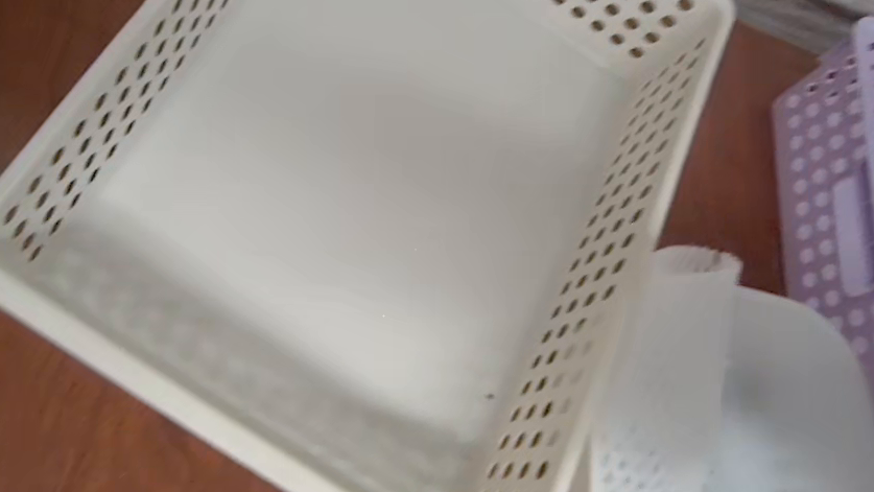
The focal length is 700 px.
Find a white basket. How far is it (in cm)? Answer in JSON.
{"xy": [328, 215], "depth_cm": 39.3}
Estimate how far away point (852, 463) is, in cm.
36.0
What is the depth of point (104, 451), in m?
0.33
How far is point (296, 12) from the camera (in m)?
0.42
